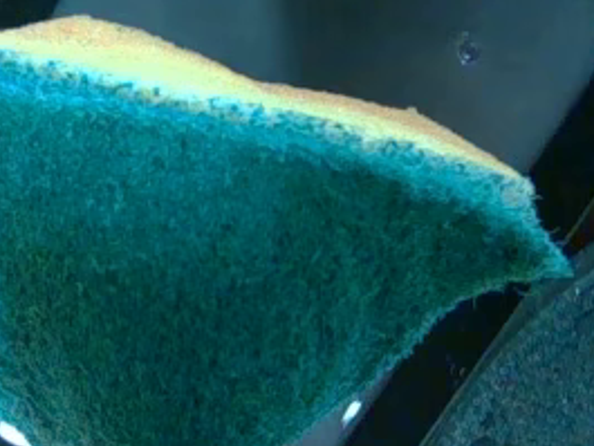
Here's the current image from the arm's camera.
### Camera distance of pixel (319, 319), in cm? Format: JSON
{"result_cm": 7.6}

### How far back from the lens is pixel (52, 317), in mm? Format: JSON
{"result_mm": 77}

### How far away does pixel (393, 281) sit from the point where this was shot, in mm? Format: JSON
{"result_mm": 76}

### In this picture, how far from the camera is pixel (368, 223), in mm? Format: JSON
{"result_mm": 74}

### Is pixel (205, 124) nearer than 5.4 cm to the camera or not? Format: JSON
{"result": false}

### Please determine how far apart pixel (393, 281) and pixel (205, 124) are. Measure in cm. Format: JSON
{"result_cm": 2.5}

